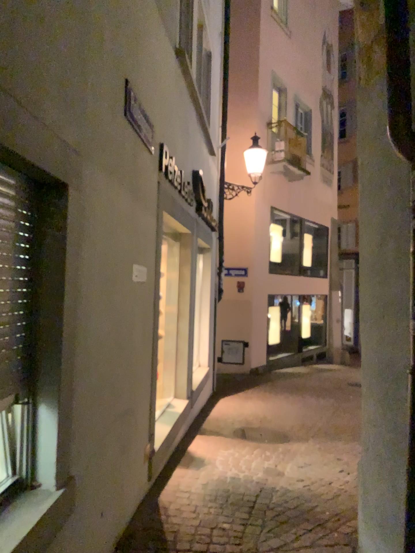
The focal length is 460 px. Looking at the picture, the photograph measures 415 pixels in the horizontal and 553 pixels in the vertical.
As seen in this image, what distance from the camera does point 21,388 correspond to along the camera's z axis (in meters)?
1.62

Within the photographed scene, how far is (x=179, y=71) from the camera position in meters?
4.28

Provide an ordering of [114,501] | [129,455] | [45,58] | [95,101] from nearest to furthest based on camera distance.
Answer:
[45,58] < [95,101] < [114,501] < [129,455]

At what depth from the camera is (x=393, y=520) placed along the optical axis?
82.4 inches

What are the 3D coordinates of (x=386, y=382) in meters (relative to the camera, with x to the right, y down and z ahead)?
(0.89, 0.55, 2.29)

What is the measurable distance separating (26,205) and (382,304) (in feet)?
5.63

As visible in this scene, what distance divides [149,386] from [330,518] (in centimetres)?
152

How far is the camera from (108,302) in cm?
240

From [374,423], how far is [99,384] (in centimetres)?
136

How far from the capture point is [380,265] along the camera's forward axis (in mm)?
2320

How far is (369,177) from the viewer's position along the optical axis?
2428mm

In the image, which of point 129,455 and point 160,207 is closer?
point 129,455

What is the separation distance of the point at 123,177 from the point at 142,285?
0.83 meters

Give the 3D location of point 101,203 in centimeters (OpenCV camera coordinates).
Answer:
(-51, -33, 225)

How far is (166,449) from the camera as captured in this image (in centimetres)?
409

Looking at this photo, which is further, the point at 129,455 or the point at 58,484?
the point at 129,455

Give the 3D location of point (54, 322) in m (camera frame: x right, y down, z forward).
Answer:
(-0.58, 0.20, 1.76)

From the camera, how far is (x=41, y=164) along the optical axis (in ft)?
5.10

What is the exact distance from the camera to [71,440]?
6.15 feet

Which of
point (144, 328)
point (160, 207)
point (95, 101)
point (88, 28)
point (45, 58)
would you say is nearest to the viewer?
point (45, 58)

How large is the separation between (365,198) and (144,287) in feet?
5.10

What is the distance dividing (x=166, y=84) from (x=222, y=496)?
3.27 meters

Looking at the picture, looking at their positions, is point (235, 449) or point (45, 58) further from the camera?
point (235, 449)
